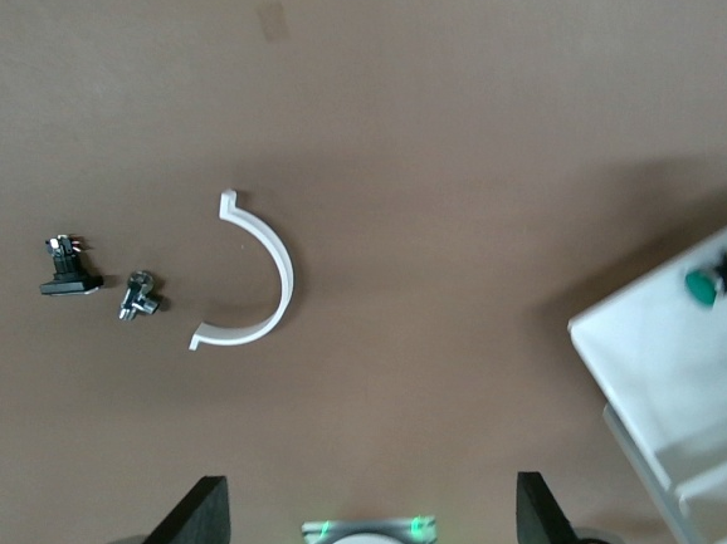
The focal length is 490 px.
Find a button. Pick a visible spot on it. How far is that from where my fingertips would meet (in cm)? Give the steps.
Where the fingertips would meet: pixel (375, 484), depth ~ 16.4 cm
Button: pixel (702, 285), depth ~ 45.7 cm
Ahead = object depth - fingertip depth = 45.7 - 16.4 = 29.3 cm
Right of the fingertips ~ 29.0 cm
Down from the fingertips ~ -7.6 cm
Distance = sqrt(ahead**2 + right**2 + down**2) = sqrt(29.3**2 + 29.0**2 + (-7.6)**2) = 41.9 cm
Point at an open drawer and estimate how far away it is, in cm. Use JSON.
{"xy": [679, 359], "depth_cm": 51.4}
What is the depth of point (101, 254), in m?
0.537
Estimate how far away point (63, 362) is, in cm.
59.9
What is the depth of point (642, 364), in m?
0.517
